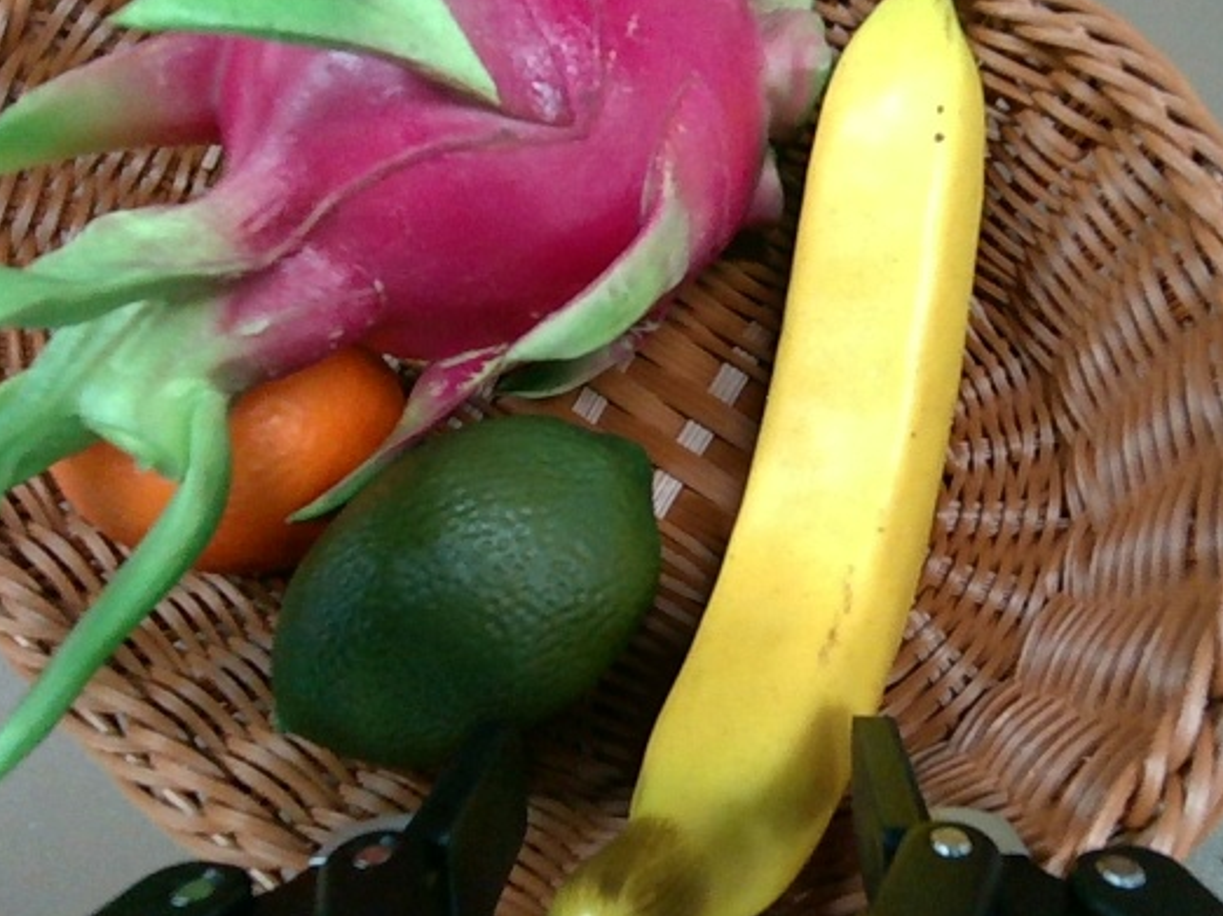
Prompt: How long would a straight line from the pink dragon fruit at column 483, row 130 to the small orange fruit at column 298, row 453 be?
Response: 7.6 cm

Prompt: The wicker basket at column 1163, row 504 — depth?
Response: 17.2 cm

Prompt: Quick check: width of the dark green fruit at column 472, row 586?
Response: 7.9 cm

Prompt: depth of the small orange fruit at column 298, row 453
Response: 18.2 cm

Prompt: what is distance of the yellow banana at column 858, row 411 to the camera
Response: 18.1 cm

